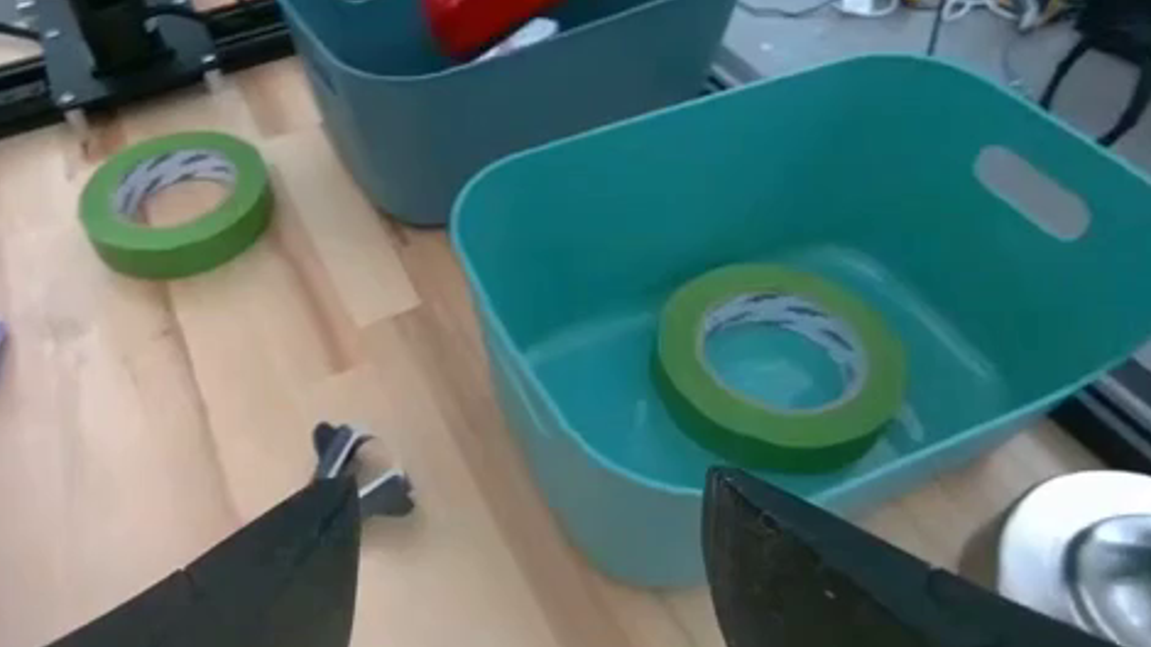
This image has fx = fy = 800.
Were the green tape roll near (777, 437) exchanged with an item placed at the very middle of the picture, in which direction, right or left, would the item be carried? Right.
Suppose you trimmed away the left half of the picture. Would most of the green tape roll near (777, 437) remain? Yes.
